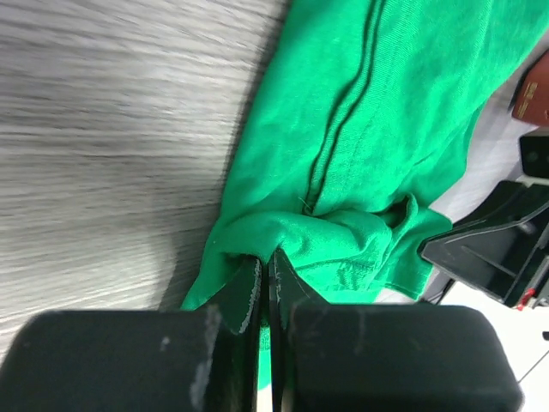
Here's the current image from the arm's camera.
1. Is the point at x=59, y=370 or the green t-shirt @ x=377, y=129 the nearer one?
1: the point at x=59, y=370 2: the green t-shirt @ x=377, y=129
1
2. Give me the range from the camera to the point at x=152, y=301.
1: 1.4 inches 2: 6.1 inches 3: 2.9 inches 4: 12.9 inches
2
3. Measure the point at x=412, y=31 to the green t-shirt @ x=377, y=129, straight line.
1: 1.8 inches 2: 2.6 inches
1
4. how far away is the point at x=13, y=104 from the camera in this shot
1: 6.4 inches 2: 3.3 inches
2
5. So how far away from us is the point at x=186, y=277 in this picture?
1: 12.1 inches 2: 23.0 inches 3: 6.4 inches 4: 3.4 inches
3
